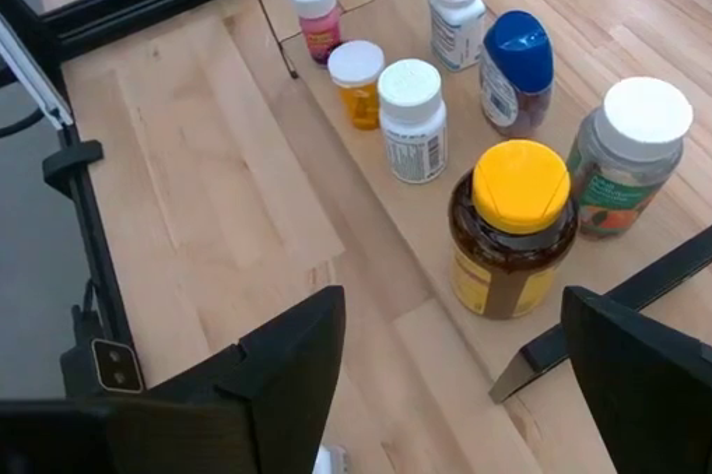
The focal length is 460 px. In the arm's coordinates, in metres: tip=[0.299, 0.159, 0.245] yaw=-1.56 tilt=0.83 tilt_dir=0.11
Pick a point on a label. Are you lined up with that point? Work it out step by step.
Label: at (417, 151)
Where the gripper would land, going straight down: (469, 408)
Error right in the picture ≈ -0.029 m
Error up in the picture ≈ 0.174 m
Picture right, in the arm's axes = (cos(yaw), sin(yaw)) = (cos(-1.56), sin(-1.56)) = (0.011, -1.000)
Picture up, in the arm's axes = (-sin(yaw), cos(yaw)) = (1.000, 0.011)
Move = error right × picture right + error up × picture up = -0.029 × (0.011, -1.000) + 0.174 × (1.000, 0.011) = (0.174, 0.031) m
Target = tip + move = (0.299, 0.159) + (0.174, 0.031) = (0.473, 0.190) m
Distance to move = √(0.174² + 0.031²) = 0.177 m
Lined up (within 0.02 m)? 0.177 ≥ 0.02, so no
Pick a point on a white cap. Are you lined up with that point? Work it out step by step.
White cap: at (645, 119)
Where the gripper would land, going straight down: (469, 408)
Error right in the picture ≈ 0.107 m
Error up in the picture ≈ 0.138 m
Picture right, in the arm's axes = (cos(yaw), sin(yaw)) = (cos(-1.56), sin(-1.56)) = (0.011, -1.000)
Picture up, in the arm's axes = (-sin(yaw), cos(yaw)) = (1.000, 0.011)
Move = error right × picture right + error up × picture up = 0.107 × (0.011, -1.000) + 0.138 × (1.000, 0.011) = (0.139, -0.105) m
Target = tip + move = (0.299, 0.159) + (0.139, -0.105) = (0.438, 0.054) m
Distance to move = √(0.139² + (-0.105)²) = 0.174 m
Lined up (within 0.02 m)? 0.174 ≥ 0.02, so no
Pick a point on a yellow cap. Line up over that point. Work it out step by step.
Yellow cap: at (521, 174)
Where the gripper would land, going straight down: (469, 408)
Error right in the picture ≈ 0.032 m
Error up in the picture ≈ 0.092 m
Picture right, in the arm's axes = (cos(yaw), sin(yaw)) = (cos(-1.56), sin(-1.56)) = (0.011, -1.000)
Picture up, in the arm's axes = (-sin(yaw), cos(yaw)) = (1.000, 0.011)
Move = error right × picture right + error up × picture up = 0.032 × (0.011, -1.000) + 0.092 × (1.000, 0.011) = (0.092, -0.031) m
Target = tip + move = (0.299, 0.159) + (0.092, -0.031) = (0.391, 0.128) m
Distance to move = √(0.092² + (-0.031)²) = 0.097 m
Lined up before the move (within 0.02 m)? 0.097 ≥ 0.02, so no
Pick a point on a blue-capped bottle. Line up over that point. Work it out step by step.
Blue-capped bottle: at (518, 52)
Where the gripper would land, going straight down: (469, 408)
Error right in the picture ≈ 0.047 m
Error up in the picture ≈ 0.223 m
Picture right, in the arm's axes = (cos(yaw), sin(yaw)) = (cos(-1.56), sin(-1.56)) = (0.011, -1.000)
Picture up, in the arm's axes = (-sin(yaw), cos(yaw)) = (1.000, 0.011)
Move = error right × picture right + error up × picture up = 0.047 × (0.011, -1.000) + 0.223 × (1.000, 0.011) = (0.224, -0.045) m
Target = tip + move = (0.299, 0.159) + (0.224, -0.045) = (0.523, 0.114) m
Distance to move = √(0.224² + (-0.045)²) = 0.228 m
Lined up before the move (within 0.02 m)? 0.228 ≥ 0.02, so no
